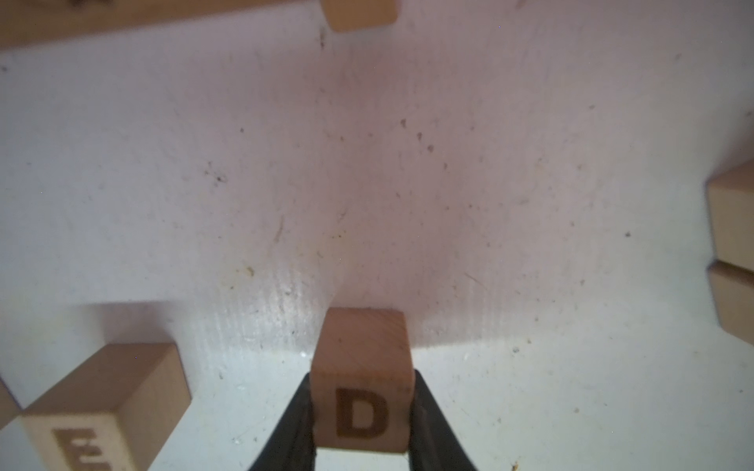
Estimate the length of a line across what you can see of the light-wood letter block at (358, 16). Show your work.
Actual size ≈ 1.9 cm
Edges: (325, 16), (397, 16)
Size in pixels = 397 - 325 = 72 px
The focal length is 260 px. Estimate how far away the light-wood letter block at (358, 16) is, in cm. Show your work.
Depth = focal length × actual size / size in pixels = 260 × 1.9 / 72 = 6.9 cm
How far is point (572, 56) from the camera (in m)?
0.078
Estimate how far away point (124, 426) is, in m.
0.084
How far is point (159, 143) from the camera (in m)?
0.085
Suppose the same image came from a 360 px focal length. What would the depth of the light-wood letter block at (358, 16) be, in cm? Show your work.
Depth = focal length × actual size / size in pixels = 360 × 1.9 / 72 = 9.5 cm
